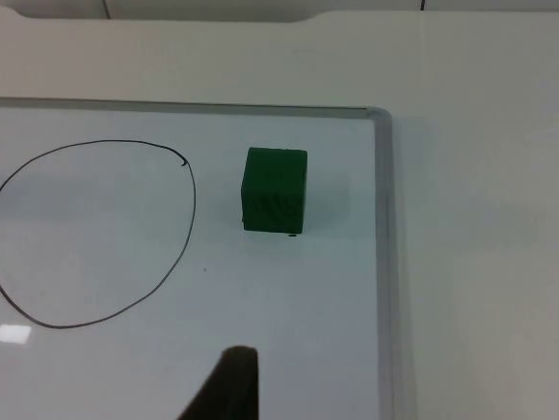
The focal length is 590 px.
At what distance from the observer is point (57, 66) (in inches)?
26.12

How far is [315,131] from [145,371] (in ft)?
0.926

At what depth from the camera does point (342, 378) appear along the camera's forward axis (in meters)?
0.397

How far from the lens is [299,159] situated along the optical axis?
47.2cm

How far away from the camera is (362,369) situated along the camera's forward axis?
401 millimetres

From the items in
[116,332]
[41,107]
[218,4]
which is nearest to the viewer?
[116,332]

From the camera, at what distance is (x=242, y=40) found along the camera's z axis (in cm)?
69.0

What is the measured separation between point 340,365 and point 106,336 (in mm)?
170

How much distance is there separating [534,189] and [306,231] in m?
0.203

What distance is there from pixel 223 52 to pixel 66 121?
19.1cm

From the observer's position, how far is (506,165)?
53.4 centimetres

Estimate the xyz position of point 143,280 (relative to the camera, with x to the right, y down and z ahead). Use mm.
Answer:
(-106, 55, 458)

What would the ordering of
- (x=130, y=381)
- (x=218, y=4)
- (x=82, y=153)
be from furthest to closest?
1. (x=218, y=4)
2. (x=82, y=153)
3. (x=130, y=381)

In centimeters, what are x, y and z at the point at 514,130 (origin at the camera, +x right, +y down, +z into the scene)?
(22.4, -7.5, 56.6)

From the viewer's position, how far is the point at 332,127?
0.575 m

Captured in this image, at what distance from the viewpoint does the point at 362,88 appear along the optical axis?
62.0 cm

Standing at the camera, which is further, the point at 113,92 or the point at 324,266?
the point at 113,92

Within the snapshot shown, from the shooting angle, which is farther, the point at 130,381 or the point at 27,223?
the point at 27,223

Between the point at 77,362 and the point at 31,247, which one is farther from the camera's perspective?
the point at 31,247

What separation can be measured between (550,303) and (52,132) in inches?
18.53

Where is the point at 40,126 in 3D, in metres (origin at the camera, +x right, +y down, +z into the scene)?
(-0.236, -0.082, 0.590)

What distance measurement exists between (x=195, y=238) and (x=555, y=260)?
0.942 feet

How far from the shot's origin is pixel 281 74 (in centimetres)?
64.2
